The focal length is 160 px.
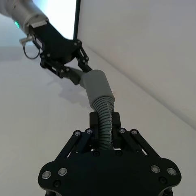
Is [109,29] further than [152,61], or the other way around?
[109,29]

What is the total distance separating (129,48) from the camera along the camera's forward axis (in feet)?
1.785

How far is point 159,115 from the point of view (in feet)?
1.308

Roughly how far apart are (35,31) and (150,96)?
33.8cm

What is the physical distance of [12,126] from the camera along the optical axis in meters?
0.332

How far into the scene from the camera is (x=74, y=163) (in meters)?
0.109

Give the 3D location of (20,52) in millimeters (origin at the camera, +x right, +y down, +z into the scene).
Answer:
(-294, -173, 605)

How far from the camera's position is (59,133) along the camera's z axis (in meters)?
0.331

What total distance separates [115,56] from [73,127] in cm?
37.3

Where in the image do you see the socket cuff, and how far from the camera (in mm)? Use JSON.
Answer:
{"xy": [97, 87], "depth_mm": 181}

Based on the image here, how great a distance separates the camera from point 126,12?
20.22 inches

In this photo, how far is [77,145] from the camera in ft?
0.450

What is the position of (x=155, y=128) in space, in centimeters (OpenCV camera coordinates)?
(13.1, 6.9, 36.3)

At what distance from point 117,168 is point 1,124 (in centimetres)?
31.6

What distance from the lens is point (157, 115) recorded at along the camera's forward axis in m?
0.399

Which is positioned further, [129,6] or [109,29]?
[109,29]

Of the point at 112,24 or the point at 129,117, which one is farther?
the point at 112,24

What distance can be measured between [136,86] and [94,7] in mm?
392
